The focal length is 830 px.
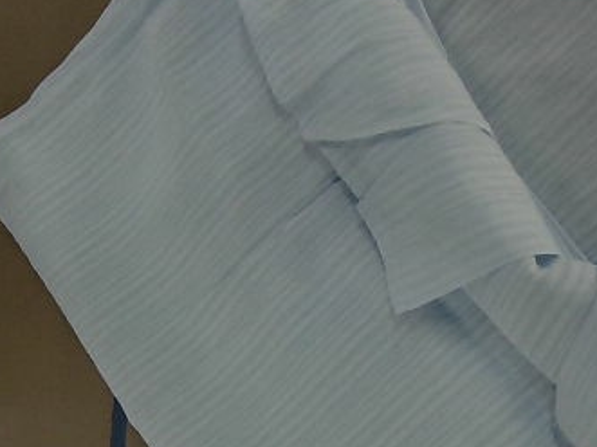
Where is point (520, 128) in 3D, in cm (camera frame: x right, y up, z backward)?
(9.6, 4.1, -36.3)

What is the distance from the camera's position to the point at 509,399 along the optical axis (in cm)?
35.9

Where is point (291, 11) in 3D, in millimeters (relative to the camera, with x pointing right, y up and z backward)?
(-3, 100, -399)

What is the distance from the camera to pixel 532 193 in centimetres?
35.8

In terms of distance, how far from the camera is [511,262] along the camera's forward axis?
0.34 metres

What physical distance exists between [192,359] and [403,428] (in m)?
0.11

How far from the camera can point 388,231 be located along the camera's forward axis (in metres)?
0.37

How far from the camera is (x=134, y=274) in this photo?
0.43 m

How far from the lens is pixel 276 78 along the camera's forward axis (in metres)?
0.40

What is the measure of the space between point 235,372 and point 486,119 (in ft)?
0.56

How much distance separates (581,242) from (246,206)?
0.16 metres

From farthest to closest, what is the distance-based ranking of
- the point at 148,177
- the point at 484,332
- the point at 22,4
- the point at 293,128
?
the point at 22,4 > the point at 148,177 > the point at 293,128 > the point at 484,332

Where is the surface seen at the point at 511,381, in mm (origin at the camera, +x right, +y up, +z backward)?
(93, -69, -359)

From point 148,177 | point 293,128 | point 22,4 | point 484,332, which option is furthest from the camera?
point 22,4

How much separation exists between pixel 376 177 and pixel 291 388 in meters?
0.11

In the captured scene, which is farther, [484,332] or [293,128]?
[293,128]

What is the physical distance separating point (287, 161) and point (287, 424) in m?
0.13

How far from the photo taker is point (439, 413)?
1.215 ft

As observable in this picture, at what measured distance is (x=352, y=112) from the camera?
38.0cm

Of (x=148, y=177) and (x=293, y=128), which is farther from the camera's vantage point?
(x=148, y=177)

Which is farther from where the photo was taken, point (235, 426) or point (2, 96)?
point (2, 96)

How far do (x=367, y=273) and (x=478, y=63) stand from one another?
0.11m

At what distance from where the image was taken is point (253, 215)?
0.41m
